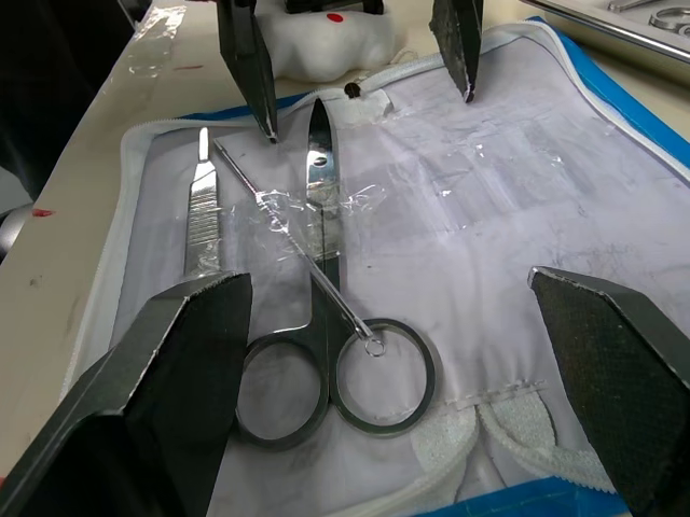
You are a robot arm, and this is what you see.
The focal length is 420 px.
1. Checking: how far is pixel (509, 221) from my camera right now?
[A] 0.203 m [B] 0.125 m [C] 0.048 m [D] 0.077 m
B
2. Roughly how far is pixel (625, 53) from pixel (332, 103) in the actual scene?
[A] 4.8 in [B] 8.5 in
A
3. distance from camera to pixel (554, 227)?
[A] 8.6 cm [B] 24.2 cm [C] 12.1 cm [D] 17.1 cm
C
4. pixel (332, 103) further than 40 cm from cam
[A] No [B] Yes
A
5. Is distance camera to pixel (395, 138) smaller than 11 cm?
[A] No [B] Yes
A
